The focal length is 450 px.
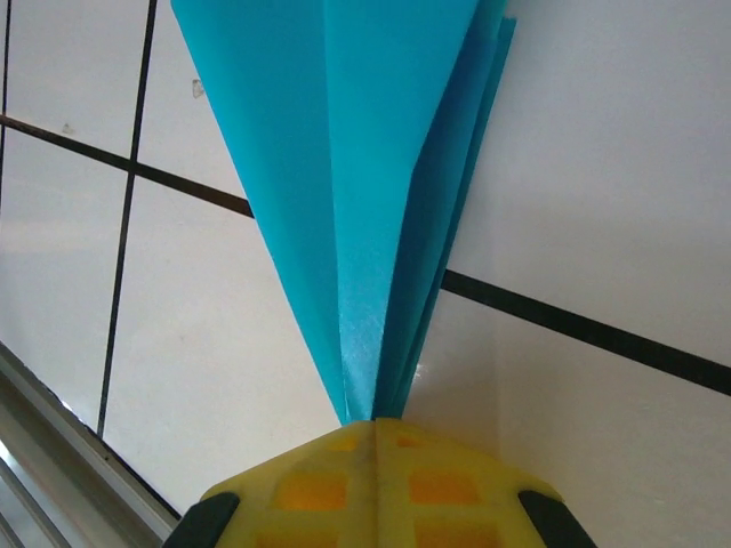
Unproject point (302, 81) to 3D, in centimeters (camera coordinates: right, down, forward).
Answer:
(-1.3, -3.9, 9.0)

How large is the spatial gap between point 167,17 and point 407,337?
114 millimetres

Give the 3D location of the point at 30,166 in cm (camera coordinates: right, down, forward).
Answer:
(-13.5, -4.6, 18.0)

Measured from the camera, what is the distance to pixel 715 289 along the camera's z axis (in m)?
0.065

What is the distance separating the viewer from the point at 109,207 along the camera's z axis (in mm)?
150

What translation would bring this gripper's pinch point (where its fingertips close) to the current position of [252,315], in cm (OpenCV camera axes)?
(-3.1, -2.5, 2.3)

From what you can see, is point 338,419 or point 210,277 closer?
point 338,419

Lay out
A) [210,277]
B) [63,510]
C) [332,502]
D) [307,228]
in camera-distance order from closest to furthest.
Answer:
[332,502] → [307,228] → [210,277] → [63,510]

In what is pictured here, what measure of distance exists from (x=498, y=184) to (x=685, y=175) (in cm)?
2.8

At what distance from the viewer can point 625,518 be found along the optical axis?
0.073 m

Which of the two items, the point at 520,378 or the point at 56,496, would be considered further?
the point at 56,496

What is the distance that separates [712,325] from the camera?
6.5 centimetres

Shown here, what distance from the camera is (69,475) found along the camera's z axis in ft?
0.581

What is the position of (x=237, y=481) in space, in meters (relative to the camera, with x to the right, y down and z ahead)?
(-0.019, 0.030, 0.067)

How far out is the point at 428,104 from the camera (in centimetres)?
7.3

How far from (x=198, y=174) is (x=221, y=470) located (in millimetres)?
84

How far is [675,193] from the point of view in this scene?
6.6cm

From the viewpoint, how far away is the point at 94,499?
16.6 centimetres

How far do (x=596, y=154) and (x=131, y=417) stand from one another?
0.509 feet

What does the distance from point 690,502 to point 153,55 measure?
0.535ft

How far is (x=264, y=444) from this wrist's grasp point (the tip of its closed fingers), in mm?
38

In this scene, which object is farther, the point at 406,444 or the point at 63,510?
the point at 63,510

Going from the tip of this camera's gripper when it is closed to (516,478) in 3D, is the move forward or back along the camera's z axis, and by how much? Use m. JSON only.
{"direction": "back", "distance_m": 0.027}

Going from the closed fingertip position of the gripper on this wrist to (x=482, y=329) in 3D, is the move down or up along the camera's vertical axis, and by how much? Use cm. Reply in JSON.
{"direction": "up", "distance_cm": 2.5}

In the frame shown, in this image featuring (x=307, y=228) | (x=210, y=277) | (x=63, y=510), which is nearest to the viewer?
(x=307, y=228)

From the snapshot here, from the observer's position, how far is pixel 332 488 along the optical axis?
0.223ft

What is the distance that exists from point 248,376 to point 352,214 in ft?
0.193
